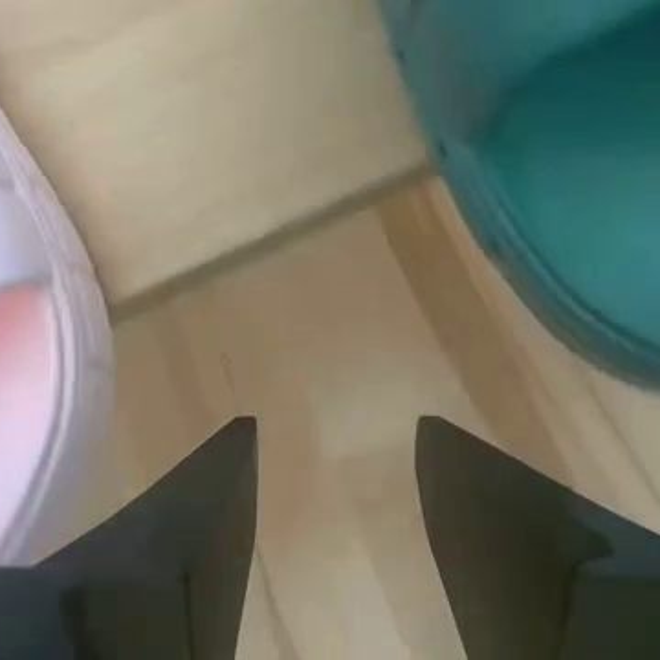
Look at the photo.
In which direction and by how much should the end effector translate sideways to align with the teal slide located at (653, 127)?
Answer: Maybe 5.4 centimetres to the right.
Vertical misalignment, gripper frame, to the teal slide located at (653, 127): how much and which way?
Answer: Jog 5.4 centimetres up.
distance from camera to the teal slide located at (653, 127)?
Answer: The camera is 10.3 centimetres from the teal slide located at (653, 127).
